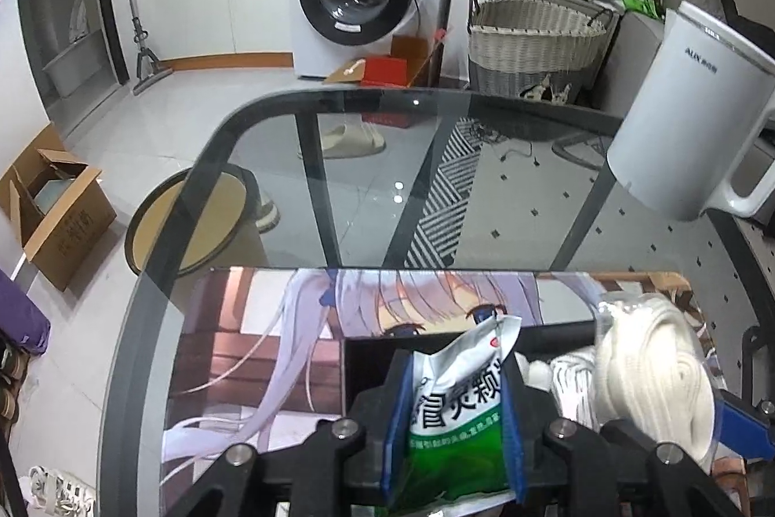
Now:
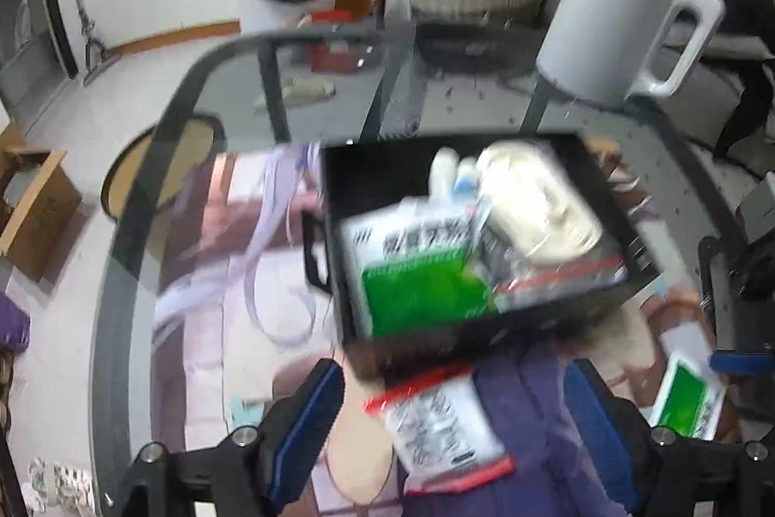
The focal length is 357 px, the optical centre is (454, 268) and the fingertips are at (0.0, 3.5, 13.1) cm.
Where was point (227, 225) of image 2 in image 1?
[240, 360]
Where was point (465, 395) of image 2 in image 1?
out of view
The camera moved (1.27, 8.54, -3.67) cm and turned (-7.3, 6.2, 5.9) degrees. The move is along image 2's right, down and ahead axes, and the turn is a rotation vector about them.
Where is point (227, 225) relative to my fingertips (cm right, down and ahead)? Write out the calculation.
Same point in image 1: (240, 360)
Lens distortion: too large to triangulate
Estimated depth ≈ 22.5 cm
Right of the camera ≈ -16.9 cm
Down from the camera ≈ -3.2 cm
From the fingertips = (right, down, depth) - fingertips = (-16.9, -3.2, 22.5) - (0.0, 3.5, 13.1) = (-16.9, -6.7, 9.4) cm
If I closed now, would that point be between the fingertips? no
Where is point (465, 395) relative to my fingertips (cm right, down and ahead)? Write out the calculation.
Same point in image 1: out of view, so can't triangulate
Estimated depth ≈ 17.9 cm
Right of the camera ≈ 0.6 cm
Down from the camera ≈ 6.6 cm
From the fingertips = (right, down, depth) - fingertips = (0.6, 6.6, 17.9) - (0.0, 3.5, 13.1) = (0.6, 3.1, 4.8) cm
If I closed now, would that point be between the fingertips? no
